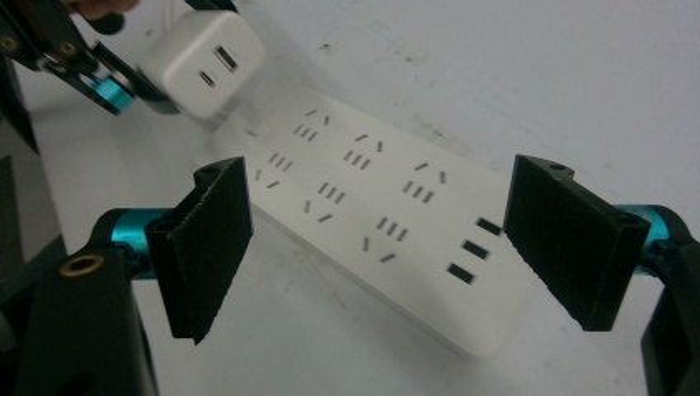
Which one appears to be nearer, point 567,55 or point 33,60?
point 33,60

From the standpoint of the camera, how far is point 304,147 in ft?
0.737

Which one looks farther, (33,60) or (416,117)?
(416,117)

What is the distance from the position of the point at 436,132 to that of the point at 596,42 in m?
0.130

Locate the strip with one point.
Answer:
(372, 205)

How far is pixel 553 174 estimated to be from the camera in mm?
91

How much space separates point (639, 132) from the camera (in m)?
0.212

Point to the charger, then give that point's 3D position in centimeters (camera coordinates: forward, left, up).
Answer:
(202, 63), at (18.5, 7.6, 7.0)

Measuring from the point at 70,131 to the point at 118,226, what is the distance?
334 mm

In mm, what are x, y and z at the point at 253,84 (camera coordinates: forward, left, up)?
(305, 82, 96)

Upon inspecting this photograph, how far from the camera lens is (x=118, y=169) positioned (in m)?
0.295

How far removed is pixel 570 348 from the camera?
171 mm

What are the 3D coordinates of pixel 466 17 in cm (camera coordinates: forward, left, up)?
(28.7, -9.4, 14.5)

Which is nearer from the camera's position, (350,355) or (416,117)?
(350,355)

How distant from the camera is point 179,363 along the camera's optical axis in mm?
210

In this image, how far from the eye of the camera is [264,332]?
208 millimetres

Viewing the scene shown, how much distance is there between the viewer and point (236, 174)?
0.103m

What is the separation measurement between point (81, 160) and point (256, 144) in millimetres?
188

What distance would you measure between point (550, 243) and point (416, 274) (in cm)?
8.9
